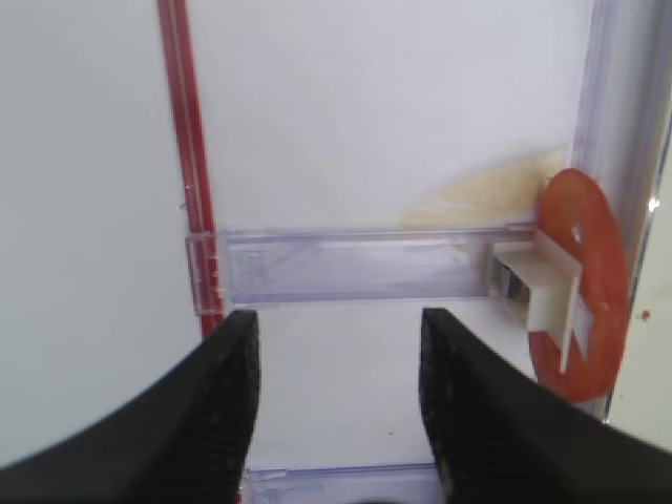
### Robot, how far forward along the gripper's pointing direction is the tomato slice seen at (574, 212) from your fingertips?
3.1 inches

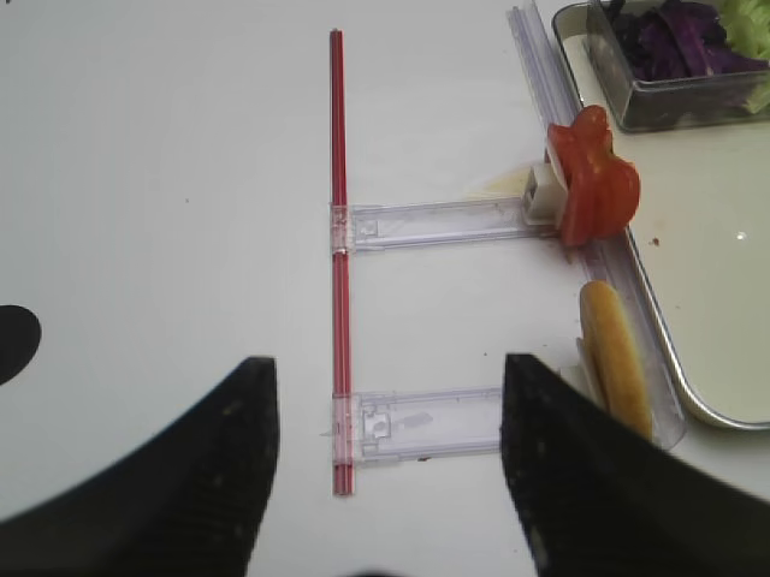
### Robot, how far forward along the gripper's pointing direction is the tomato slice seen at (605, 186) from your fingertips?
9.5 inches

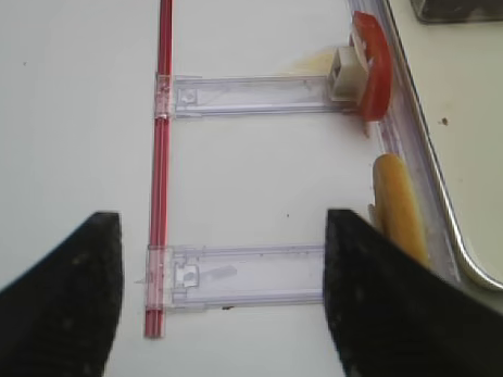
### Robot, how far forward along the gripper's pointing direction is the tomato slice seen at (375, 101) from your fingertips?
9.2 inches

